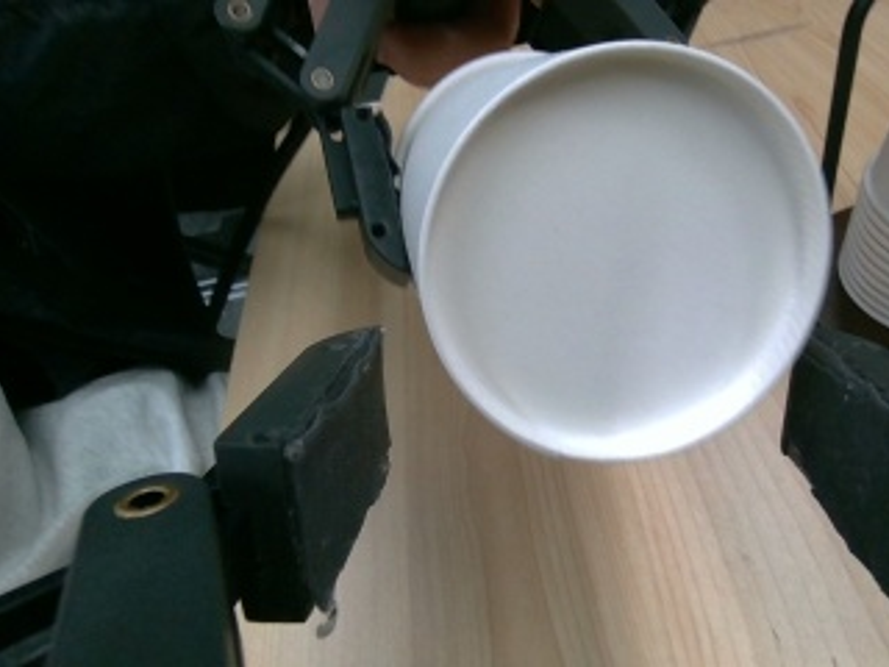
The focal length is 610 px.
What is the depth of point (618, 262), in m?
0.104
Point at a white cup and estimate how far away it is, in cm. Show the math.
Pixel: (615, 204)
Opposite edges: (414, 272), (829, 228)
Span in the image = sqrt((829 - 414)^2 + (272 - 228)^2) = 417 px
Real span: about 6.9 cm
Distance from the camera = focal length * real span / span in the image = 610 * 6.9 / 417 = 10.1 cm
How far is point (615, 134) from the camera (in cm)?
7.9
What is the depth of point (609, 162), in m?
0.087
